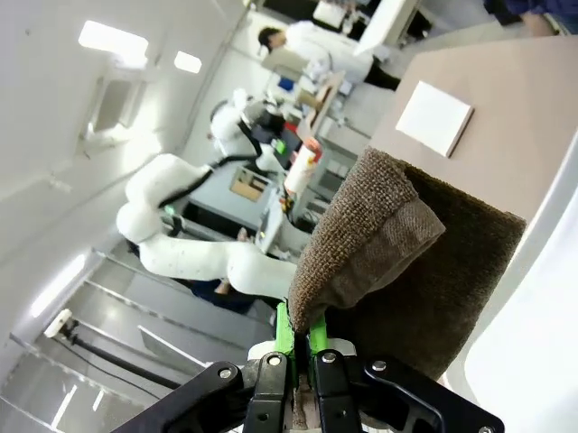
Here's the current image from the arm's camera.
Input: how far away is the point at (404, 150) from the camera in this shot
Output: 73.5 centimetres
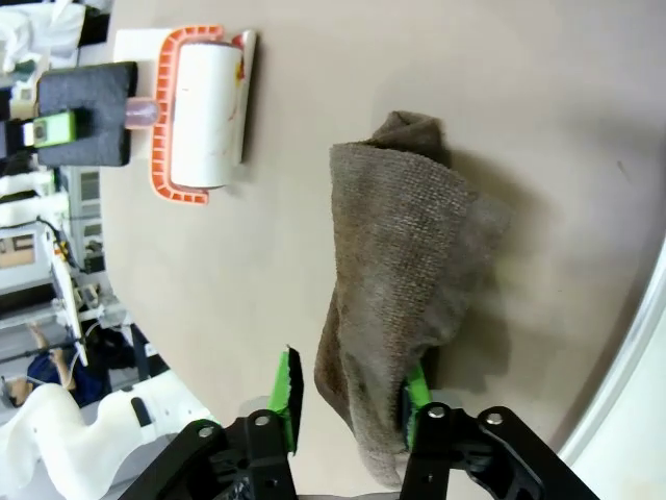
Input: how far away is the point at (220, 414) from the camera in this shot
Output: 43.1 centimetres
